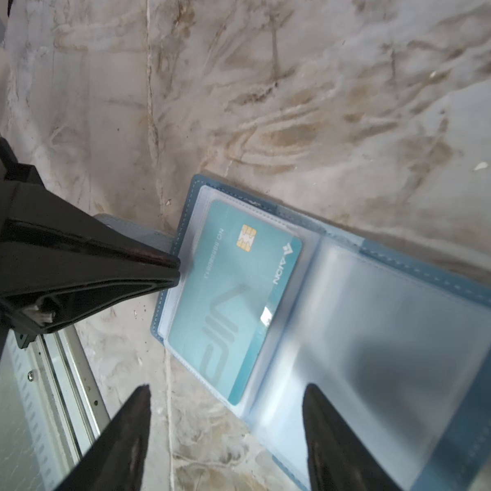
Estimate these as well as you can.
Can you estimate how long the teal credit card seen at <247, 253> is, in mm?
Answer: 85
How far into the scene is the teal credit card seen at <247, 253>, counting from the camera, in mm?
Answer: 135
